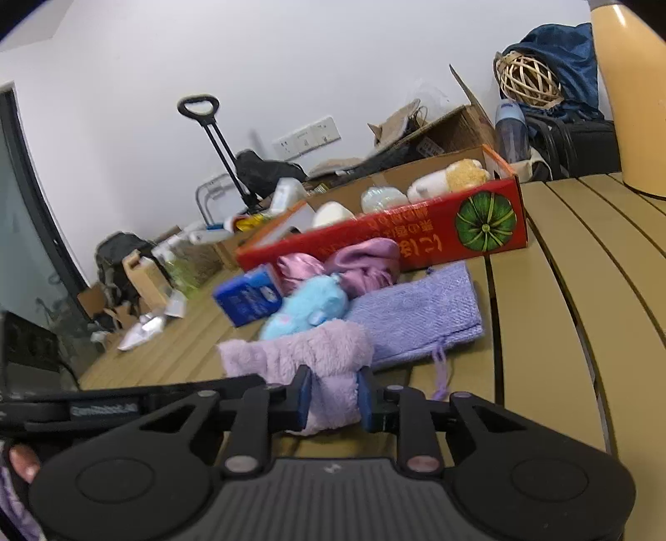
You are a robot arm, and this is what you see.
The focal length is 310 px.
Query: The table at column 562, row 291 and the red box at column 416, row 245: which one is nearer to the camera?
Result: table
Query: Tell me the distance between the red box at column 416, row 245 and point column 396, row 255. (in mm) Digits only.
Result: 23
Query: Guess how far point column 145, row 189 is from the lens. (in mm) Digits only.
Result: 1400
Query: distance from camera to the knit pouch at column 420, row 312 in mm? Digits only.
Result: 193
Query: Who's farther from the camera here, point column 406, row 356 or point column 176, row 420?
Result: point column 406, row 356
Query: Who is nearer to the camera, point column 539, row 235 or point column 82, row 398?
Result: point column 82, row 398
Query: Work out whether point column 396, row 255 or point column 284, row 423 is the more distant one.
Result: point column 396, row 255
